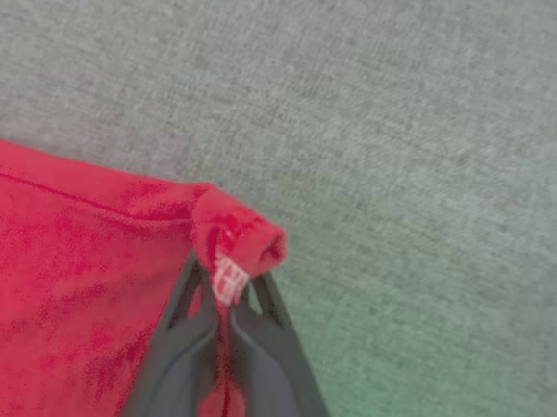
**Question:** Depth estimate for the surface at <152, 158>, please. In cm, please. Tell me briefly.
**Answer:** The range from the camera to the surface at <152, 158> is 11.3 cm.

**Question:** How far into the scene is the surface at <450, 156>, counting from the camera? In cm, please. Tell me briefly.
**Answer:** From the lens, the surface at <450, 156> is about 12.4 cm away.

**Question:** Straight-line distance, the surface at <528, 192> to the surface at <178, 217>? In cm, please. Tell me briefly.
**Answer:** A string stretched from the surface at <528, 192> to the surface at <178, 217> would measure 8.6 cm.

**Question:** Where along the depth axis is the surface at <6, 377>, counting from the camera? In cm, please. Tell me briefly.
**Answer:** The surface at <6, 377> sits 9.7 cm from the camera.

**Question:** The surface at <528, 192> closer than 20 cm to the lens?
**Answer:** Yes

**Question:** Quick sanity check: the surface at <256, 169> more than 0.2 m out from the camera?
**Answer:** No

